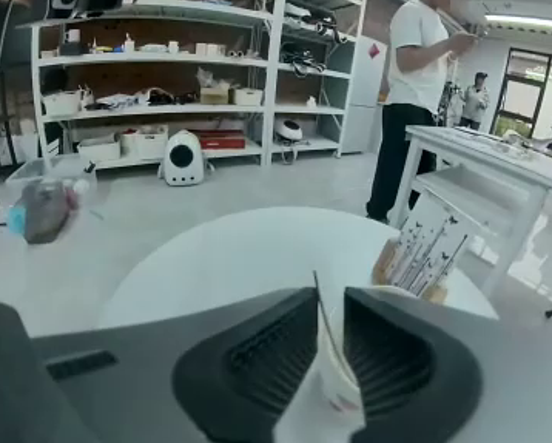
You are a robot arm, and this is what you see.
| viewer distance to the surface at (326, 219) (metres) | 0.44 |
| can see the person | Yes. |
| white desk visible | Yes. |
